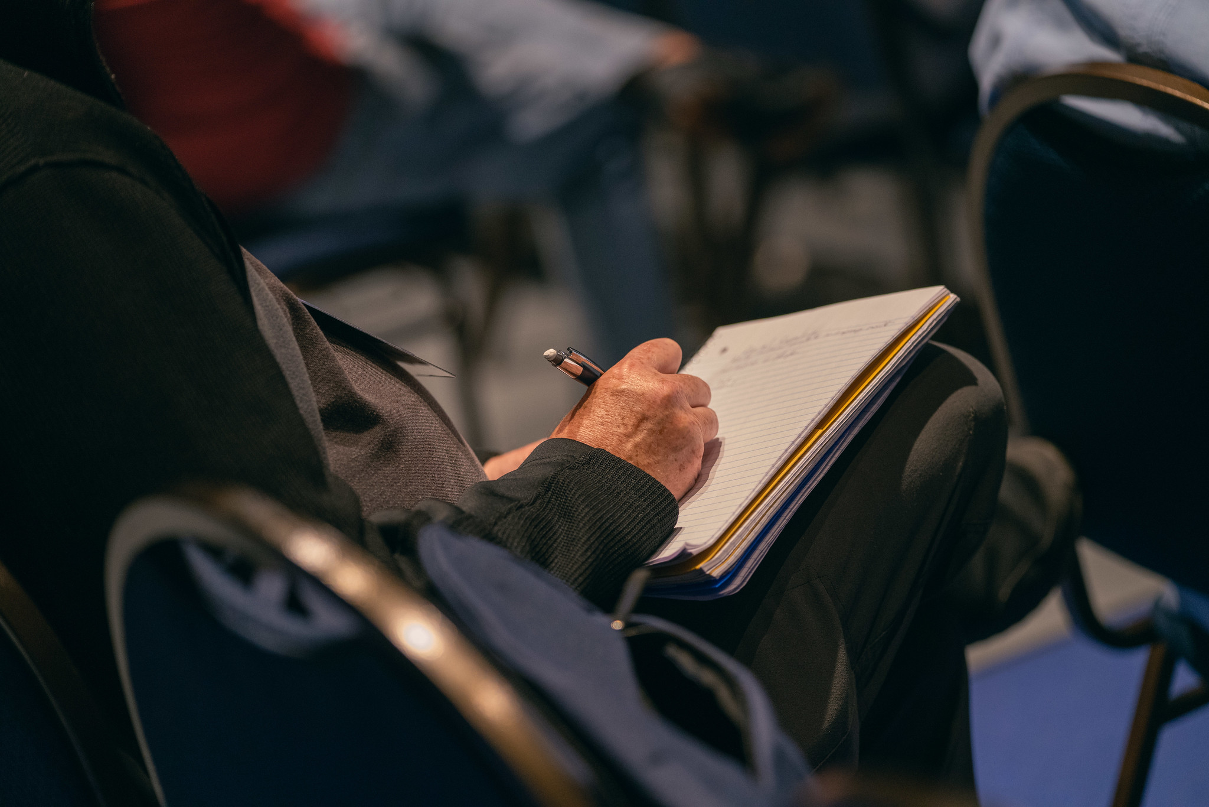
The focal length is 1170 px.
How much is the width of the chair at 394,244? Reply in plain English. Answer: 44.2cm
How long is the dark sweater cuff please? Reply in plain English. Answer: Somewhere around 11.8cm.
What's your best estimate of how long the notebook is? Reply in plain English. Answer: 25.8cm.
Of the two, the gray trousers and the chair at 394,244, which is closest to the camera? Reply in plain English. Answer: Should be the gray trousers.
